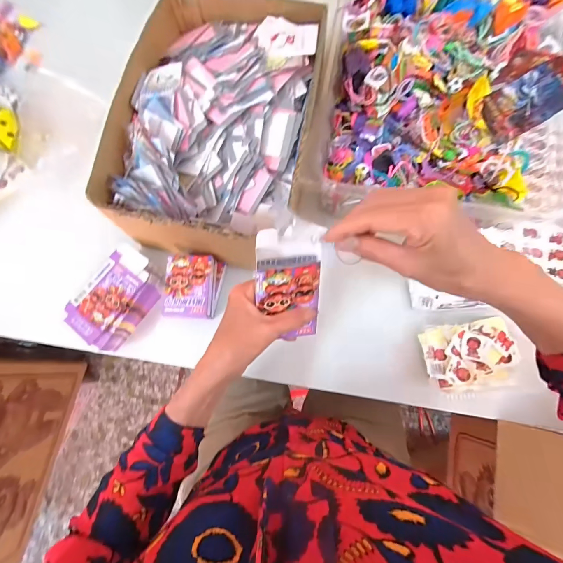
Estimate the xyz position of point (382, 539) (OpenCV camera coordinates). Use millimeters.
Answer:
(76, 195, 248)

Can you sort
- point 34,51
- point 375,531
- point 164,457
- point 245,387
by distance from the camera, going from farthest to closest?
point 34,51 > point 245,387 > point 164,457 > point 375,531

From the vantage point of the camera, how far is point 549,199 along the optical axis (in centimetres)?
55.7

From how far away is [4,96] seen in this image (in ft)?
1.96

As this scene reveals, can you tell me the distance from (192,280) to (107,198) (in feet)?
0.52

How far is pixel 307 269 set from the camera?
30.6 centimetres

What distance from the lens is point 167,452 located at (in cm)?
30.1

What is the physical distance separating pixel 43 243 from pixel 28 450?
0.56 meters

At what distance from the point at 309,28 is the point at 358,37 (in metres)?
0.09

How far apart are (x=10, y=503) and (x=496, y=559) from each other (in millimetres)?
1020

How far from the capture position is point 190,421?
0.31m

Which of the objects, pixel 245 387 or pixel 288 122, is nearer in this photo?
pixel 288 122

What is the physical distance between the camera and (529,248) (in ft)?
1.77

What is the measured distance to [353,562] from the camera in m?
0.24

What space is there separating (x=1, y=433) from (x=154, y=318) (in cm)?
52.8

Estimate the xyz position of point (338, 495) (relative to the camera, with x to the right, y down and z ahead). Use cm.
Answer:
(5.1, 19.3, 29.4)

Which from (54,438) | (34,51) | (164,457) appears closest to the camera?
(164,457)

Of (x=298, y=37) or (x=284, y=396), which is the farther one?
(x=284, y=396)

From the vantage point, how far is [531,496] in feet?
1.31

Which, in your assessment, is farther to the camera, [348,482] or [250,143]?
[250,143]

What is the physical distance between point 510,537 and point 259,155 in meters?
0.48

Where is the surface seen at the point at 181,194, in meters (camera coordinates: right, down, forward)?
(-0.138, -0.119, 0.432)

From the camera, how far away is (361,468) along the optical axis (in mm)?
349
